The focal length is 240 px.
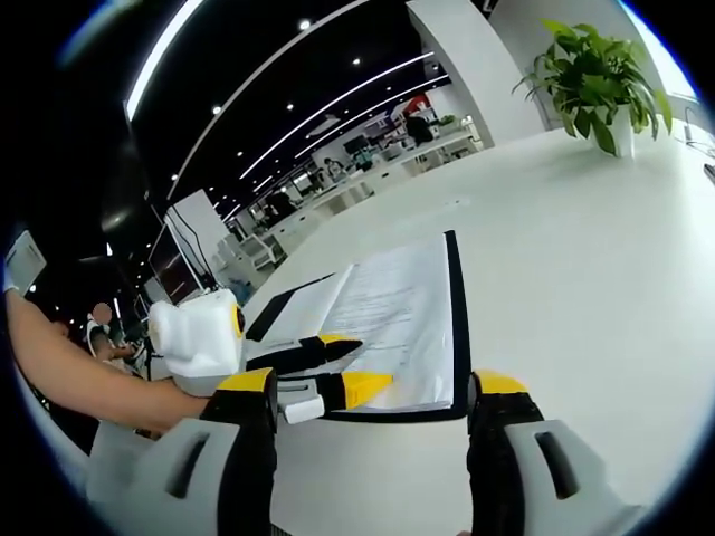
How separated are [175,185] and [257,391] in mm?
4758

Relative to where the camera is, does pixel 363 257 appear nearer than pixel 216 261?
Yes

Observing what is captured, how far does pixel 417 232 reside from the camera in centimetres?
46.5

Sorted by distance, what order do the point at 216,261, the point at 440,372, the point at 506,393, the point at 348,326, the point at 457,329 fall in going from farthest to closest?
the point at 216,261, the point at 348,326, the point at 457,329, the point at 440,372, the point at 506,393

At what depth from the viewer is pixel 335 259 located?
593 millimetres

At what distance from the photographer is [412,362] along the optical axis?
0.196 meters

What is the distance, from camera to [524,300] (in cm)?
19.3

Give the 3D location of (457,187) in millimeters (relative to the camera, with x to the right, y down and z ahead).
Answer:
(250, -239, 591)

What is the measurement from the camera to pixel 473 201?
1.482 feet

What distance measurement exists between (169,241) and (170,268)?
0.379ft

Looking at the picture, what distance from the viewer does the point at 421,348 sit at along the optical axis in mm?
204

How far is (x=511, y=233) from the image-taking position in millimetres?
290

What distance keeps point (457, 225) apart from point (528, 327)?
0.890ft

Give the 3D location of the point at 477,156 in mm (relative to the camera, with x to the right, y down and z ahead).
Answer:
(450, -475, 803)

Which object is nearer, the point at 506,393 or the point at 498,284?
the point at 506,393

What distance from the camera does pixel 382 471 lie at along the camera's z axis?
0.131 meters

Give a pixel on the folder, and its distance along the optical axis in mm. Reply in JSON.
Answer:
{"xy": [456, 324], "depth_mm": 220}

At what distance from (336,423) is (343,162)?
6.323 m
